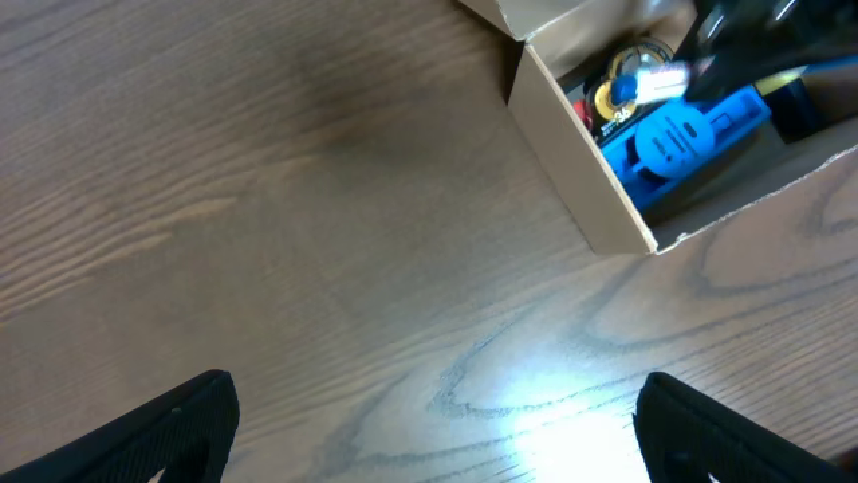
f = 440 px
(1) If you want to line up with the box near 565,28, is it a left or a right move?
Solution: Easy: right.
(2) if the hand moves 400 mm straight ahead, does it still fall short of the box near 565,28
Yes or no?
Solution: no
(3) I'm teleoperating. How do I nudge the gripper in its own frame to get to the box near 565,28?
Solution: Go 76 mm to the right, 73 mm up and 206 mm forward.
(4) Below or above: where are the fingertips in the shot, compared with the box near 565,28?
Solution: In the shot, the fingertips are below the box near 565,28.
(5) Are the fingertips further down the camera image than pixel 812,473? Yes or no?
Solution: No.
